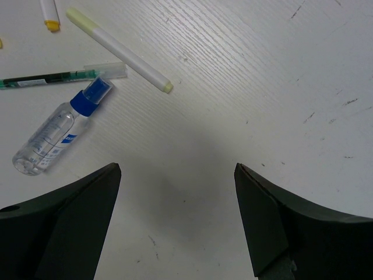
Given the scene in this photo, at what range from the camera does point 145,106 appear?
241 millimetres

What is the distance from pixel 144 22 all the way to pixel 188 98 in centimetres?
8.6

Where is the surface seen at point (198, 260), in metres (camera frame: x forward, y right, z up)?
(0.283, 0.015, -0.146)

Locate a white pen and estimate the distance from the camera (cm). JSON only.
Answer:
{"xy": [120, 51], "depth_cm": 22.8}

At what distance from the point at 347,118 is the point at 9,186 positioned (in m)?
0.39

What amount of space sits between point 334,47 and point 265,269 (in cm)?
22.3

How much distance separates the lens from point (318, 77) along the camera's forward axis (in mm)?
227

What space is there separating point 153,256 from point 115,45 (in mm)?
248

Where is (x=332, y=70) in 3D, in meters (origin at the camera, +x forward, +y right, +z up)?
(0.225, 0.145, 0.073)

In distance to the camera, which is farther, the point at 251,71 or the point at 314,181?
the point at 314,181

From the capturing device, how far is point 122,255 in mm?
285

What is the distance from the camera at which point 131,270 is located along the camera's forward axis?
0.29 m

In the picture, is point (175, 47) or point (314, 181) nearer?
point (175, 47)

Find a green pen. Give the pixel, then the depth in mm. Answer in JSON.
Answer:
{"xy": [52, 77], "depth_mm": 232}

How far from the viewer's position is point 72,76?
23.1cm

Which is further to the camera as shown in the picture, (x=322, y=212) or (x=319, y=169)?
(x=319, y=169)

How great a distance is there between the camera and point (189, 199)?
0.866ft

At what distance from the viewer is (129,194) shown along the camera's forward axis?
0.27m

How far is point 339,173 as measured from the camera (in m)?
0.25

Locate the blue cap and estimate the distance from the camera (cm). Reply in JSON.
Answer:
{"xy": [85, 103], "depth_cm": 22.0}
